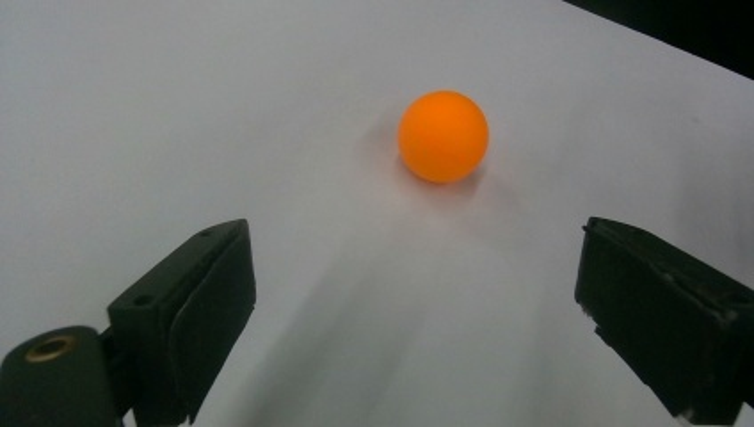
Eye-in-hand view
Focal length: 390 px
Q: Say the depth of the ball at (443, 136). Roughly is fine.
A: Approximately 6 inches.
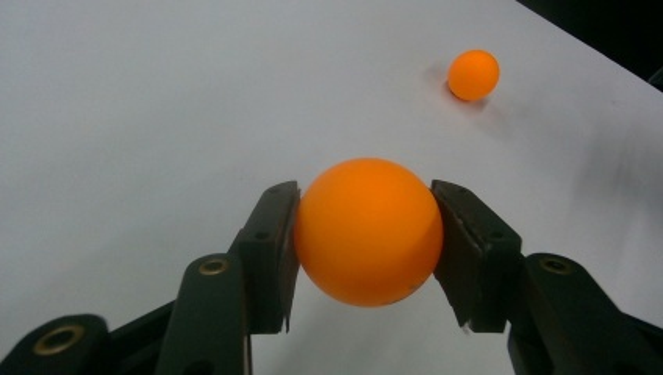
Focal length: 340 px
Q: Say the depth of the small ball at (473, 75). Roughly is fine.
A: Approximately 10 inches.
